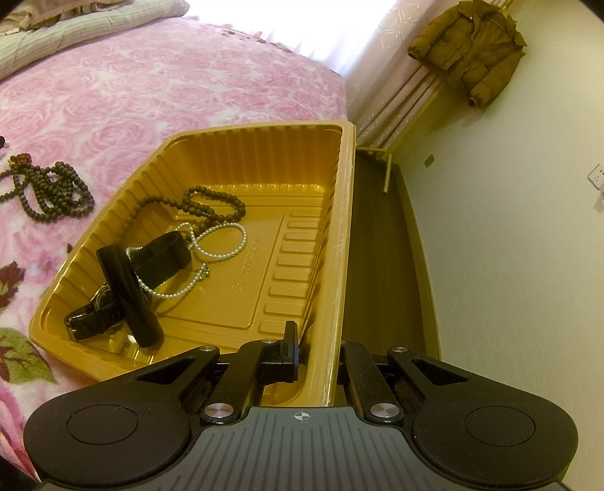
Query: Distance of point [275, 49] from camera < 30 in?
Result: No
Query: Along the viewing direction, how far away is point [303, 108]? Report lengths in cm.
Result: 60.0
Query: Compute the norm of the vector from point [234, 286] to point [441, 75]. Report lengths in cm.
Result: 174.6
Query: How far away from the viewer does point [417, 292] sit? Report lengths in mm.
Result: 1367
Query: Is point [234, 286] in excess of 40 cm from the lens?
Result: No
